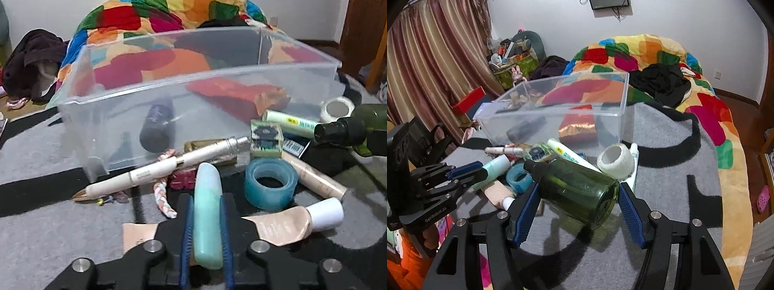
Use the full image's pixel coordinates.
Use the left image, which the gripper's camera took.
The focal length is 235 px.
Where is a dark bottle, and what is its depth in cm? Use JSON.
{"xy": [158, 125], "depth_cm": 17.8}
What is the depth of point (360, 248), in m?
0.126
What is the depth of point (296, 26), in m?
1.997
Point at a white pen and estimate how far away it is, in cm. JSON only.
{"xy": [166, 169], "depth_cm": 16.8}
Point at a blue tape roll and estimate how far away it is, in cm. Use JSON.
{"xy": [270, 180], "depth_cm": 18.0}
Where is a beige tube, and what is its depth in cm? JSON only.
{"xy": [291, 220], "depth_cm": 13.6}
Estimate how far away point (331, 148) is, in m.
0.212
